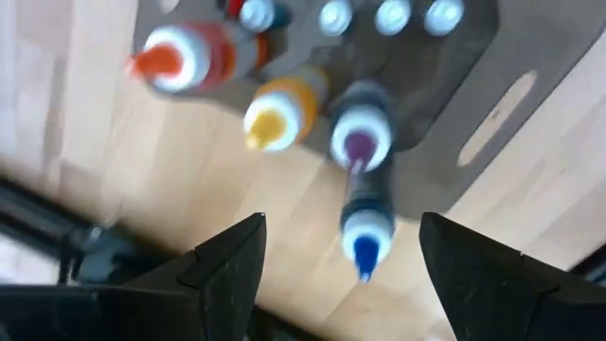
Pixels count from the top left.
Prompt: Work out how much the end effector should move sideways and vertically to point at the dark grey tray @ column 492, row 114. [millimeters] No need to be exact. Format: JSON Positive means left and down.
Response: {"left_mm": -128, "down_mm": -20}

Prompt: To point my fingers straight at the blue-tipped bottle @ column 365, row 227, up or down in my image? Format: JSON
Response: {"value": "down"}

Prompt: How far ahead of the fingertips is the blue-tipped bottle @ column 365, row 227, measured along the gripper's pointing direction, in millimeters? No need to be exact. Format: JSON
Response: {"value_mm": 55}

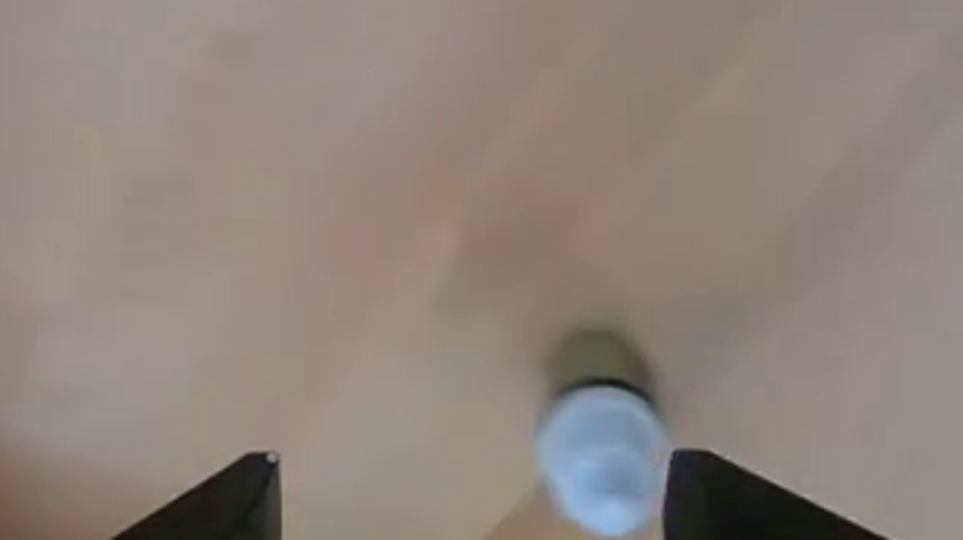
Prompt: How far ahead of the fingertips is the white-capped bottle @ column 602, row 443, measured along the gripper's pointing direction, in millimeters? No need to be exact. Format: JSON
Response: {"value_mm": 24}

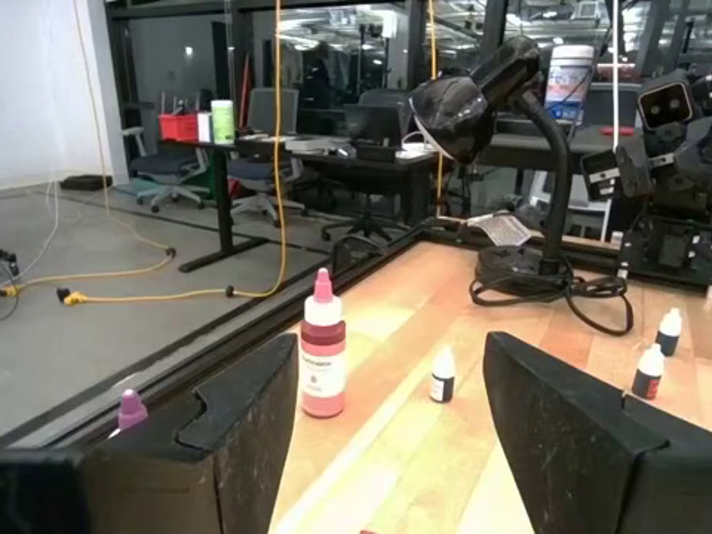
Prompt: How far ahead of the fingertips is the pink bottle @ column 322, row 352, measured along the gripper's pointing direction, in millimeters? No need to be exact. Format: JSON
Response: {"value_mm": 222}

